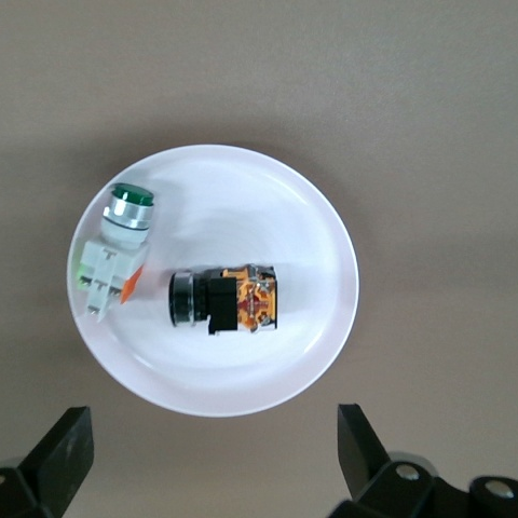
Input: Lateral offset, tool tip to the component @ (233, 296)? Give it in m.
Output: right 0.007 m
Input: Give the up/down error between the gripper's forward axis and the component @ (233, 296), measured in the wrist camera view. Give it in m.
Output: up 0.027 m
